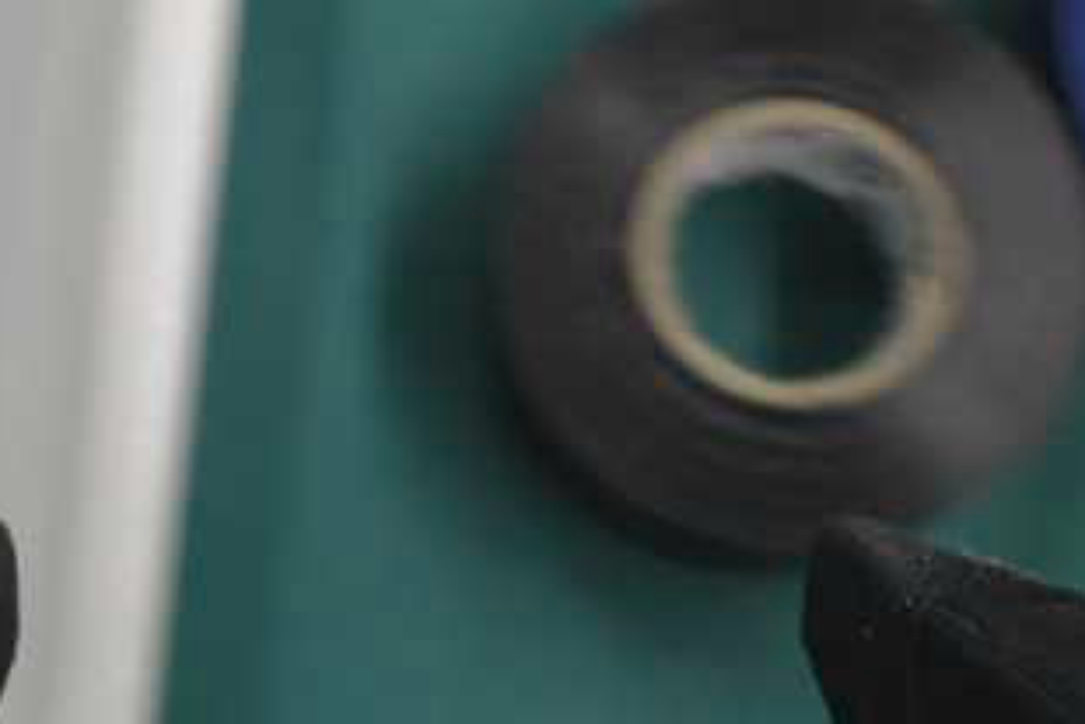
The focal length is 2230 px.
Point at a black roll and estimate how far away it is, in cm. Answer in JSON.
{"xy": [838, 82], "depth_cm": 26.1}
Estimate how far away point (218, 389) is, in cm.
26.8
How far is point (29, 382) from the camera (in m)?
0.251
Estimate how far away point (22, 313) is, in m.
0.257
